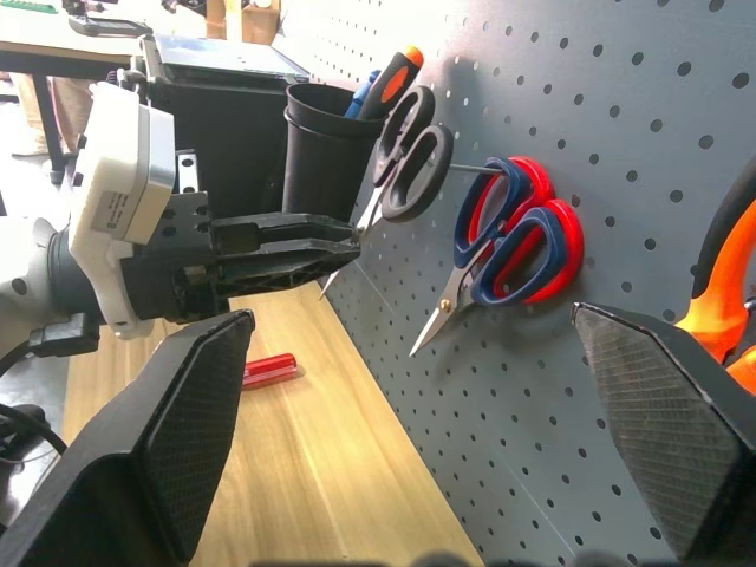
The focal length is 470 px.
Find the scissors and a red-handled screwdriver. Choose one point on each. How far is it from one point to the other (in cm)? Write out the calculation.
Scissors: at (494, 242), depth ≈ 27.2 cm
Red-handled screwdriver: at (392, 83), depth ≈ 34.9 cm
Offset across the image ≈ 13.9 cm
Depth offset = 34.9 − 27.2 = 7.7 cm
Total distance = √(offset across the image² + depth offset²) = √(13.9² + 7.7²) = 15.9 cm
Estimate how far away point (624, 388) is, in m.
0.09
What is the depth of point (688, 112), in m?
0.19
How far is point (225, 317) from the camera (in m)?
0.10
